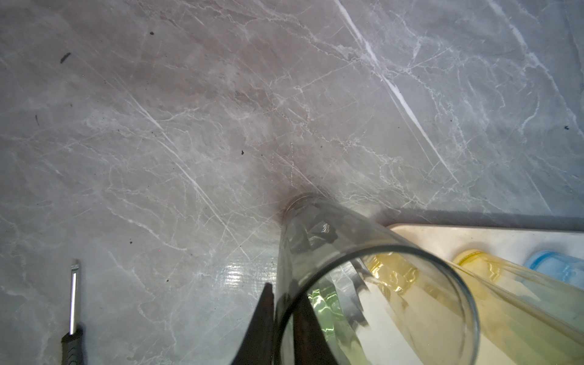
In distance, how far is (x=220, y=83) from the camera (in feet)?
0.633

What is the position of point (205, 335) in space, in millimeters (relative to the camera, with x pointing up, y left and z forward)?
(-162, 88, 227)

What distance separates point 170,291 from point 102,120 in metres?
0.172

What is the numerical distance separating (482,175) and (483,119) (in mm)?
55

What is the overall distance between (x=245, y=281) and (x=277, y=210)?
0.267ft

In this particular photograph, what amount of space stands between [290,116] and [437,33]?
163mm

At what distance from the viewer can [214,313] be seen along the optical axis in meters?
0.224

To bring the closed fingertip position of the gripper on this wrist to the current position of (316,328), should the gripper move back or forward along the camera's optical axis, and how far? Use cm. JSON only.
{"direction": "back", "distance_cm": 2.7}

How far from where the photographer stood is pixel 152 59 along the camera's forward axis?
0.186 meters

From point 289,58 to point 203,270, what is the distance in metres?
0.218

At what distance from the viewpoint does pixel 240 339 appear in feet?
0.756

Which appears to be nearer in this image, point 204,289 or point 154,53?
point 154,53

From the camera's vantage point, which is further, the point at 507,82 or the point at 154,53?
the point at 507,82

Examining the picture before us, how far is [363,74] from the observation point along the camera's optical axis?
200 millimetres

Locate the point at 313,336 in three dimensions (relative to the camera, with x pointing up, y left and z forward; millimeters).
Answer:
(-46, -9, 64)

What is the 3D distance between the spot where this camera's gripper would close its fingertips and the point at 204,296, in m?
0.167

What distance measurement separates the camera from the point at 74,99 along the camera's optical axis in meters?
0.187

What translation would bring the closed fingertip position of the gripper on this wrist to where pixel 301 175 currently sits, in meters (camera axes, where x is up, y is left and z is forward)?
(0.055, -0.018, 0.116)

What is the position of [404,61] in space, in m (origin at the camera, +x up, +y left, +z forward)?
(0.108, -0.118, 0.201)

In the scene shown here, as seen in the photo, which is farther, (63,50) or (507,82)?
(507,82)

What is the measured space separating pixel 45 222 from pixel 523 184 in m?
0.501

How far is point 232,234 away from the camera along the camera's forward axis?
0.213m

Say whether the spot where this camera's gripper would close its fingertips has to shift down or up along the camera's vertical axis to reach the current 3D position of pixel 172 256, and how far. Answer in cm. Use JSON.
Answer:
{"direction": "down", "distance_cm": 2.5}

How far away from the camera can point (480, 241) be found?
0.229 m

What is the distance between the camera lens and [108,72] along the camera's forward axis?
185 millimetres
